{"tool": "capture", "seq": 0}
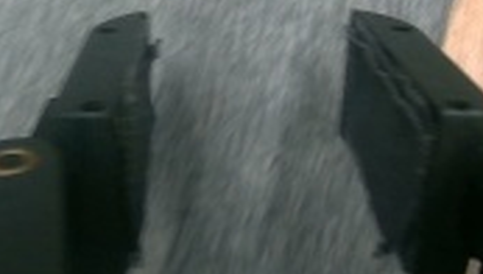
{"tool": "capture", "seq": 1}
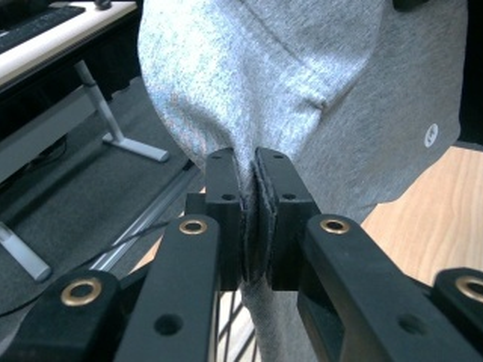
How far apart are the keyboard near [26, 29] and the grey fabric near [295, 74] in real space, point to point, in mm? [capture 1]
1425
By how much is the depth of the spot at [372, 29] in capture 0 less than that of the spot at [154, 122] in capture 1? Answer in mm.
1859
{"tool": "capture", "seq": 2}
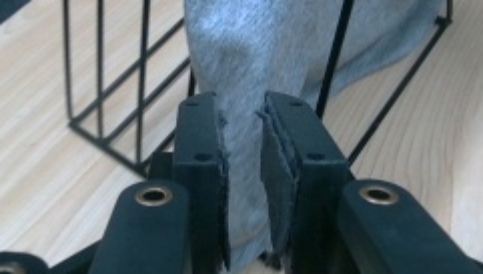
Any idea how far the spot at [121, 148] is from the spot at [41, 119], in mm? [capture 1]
456
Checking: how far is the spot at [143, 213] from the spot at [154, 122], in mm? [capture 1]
707
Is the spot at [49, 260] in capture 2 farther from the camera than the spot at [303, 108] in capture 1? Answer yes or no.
Yes.
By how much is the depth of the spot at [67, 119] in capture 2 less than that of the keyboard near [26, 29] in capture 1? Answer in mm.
905
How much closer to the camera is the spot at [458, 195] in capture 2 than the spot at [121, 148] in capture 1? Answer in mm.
1620
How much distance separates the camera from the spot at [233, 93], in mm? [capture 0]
104
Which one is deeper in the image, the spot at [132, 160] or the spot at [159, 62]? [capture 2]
spot at [159, 62]
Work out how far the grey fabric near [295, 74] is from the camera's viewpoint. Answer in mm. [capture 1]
160
